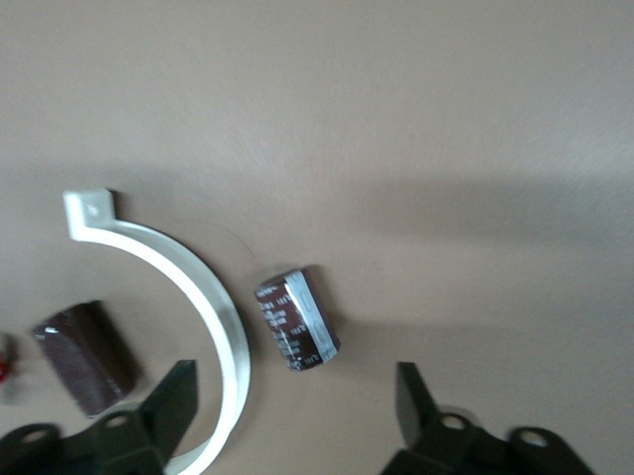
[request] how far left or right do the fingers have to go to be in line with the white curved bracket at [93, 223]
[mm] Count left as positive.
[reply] 110
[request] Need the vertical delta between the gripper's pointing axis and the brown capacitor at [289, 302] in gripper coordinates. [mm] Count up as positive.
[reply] 33
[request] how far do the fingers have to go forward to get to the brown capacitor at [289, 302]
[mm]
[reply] 18
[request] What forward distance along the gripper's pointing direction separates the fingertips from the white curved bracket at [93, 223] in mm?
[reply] 44
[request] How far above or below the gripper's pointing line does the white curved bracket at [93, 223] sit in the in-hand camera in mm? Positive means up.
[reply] 68
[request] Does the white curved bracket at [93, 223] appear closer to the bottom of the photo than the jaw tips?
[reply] no
